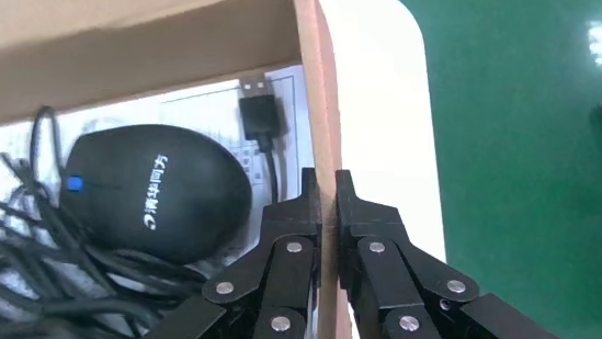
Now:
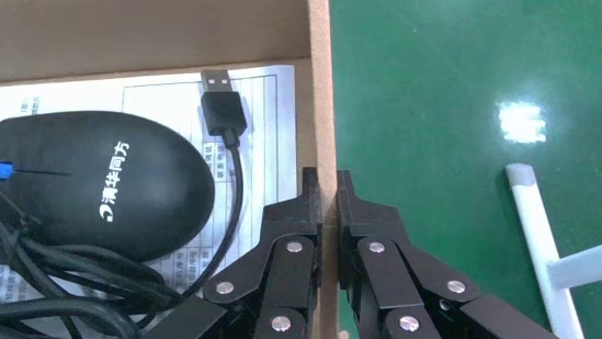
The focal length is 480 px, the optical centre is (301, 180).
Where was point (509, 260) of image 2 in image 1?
[601, 199]
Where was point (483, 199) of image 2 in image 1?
[575, 136]
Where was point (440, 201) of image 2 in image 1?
[528, 140]
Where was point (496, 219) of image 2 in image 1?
[588, 158]
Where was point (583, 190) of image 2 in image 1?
out of view
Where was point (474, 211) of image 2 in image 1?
[565, 149]
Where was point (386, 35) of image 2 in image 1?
out of view
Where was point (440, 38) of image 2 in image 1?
out of view
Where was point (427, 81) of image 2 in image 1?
[516, 13]
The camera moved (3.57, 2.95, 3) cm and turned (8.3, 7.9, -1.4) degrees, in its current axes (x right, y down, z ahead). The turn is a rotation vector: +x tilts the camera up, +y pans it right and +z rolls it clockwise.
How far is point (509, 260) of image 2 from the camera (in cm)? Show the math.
In image 1: (601, 199)
Lens distortion: small
Without the rotation = (601, 199) rotated by (-8.3, -7.9, 1.4) degrees = (518, 272)
Disparity in y = 272 - 260 = 12 px
Pixels from centre = 272 - 180 = 92 px
Depth = (focal length * move down - pixels from centre * move ahead) / disparity = (480 * 2.95 - 92 * 3) / 12 = (1416 - 276) / 12 = 1140 / 12 = 95.0 cm
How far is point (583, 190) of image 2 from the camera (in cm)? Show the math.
In image 1: out of view, so can't triangulate
Depth ≈ 102.4 cm
